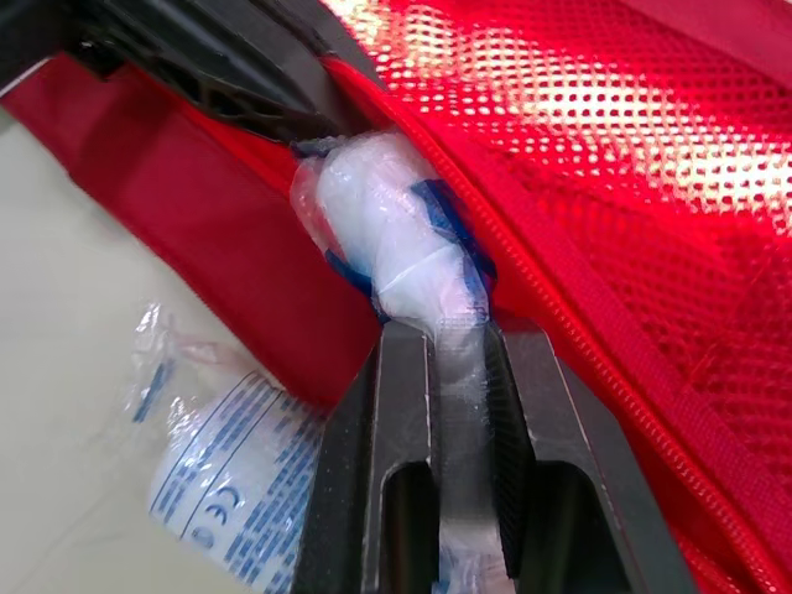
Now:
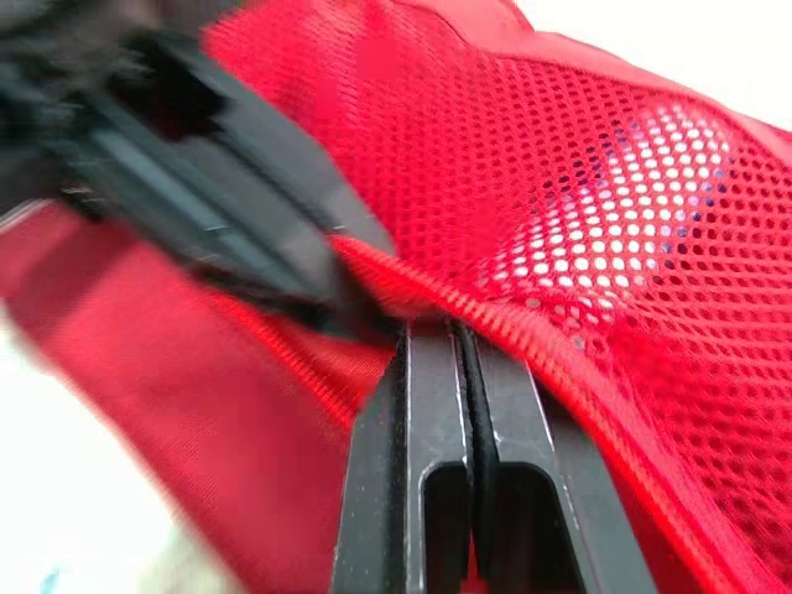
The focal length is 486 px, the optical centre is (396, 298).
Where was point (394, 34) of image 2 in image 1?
out of view
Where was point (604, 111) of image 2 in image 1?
out of view
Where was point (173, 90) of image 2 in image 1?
out of view
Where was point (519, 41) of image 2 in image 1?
out of view
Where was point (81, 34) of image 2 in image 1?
out of view
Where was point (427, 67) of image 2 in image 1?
out of view
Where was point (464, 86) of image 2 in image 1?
out of view
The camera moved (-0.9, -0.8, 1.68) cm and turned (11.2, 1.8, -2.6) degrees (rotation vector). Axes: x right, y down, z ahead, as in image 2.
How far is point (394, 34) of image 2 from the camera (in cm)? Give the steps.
Same point in image 1: out of view, so can't triangulate
Depth by eye ~ 14.0 cm
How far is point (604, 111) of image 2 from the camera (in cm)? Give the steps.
Same point in image 1: out of view, so can't triangulate
Depth by eye ~ 12.3 cm
